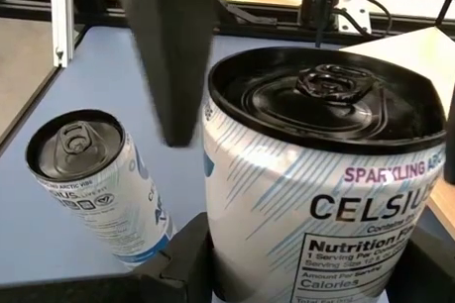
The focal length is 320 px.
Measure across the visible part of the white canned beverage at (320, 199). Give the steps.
Physical size ≈ 4.7 cm
Edge pixels: (207, 199), (425, 199)
Apparent size = 425 − 207 = 218 px
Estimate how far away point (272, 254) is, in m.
0.069
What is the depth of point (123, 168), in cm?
18.7
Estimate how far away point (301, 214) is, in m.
0.061
